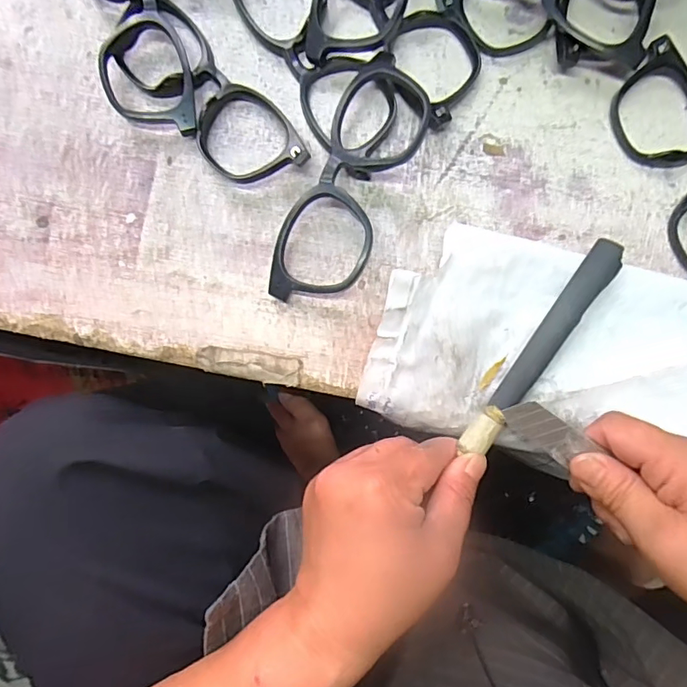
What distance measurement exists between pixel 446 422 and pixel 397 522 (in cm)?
7.1

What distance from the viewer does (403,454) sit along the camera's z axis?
0.782 ft

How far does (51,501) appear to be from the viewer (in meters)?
0.228

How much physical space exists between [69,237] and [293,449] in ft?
1.116

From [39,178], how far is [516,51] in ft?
0.900

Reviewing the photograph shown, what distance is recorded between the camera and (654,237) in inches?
10.62

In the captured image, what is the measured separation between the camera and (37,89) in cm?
28.7

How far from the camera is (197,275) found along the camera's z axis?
0.909 ft

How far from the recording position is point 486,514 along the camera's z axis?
43.0 centimetres

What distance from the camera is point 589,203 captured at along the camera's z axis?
272 mm

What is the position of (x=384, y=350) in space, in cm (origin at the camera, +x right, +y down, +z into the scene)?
(2.1, 0.4, 26.1)

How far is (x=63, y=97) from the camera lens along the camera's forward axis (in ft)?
0.941

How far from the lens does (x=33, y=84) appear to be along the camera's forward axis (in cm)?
28.7

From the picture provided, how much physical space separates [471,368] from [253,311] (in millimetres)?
122

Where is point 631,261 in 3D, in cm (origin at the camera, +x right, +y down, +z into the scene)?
(15.7, -4.4, 27.0)

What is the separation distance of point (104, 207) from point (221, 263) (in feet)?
0.240

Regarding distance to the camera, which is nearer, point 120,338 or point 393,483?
point 393,483

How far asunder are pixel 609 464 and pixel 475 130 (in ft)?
0.614

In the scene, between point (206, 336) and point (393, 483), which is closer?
point (393, 483)

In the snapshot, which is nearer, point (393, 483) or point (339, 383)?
point (393, 483)

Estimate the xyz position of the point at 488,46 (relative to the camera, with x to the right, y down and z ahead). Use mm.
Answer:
(81, -165, 279)
